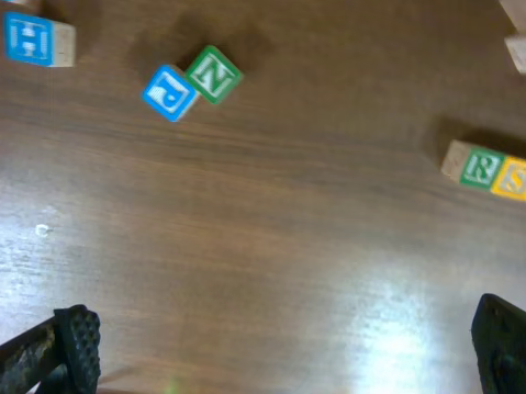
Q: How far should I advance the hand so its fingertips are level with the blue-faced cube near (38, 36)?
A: roughly 0.193 m
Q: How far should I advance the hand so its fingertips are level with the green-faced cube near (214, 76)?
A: roughly 0.195 m
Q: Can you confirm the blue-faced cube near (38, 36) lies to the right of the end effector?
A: no
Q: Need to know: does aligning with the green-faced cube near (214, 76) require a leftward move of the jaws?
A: yes
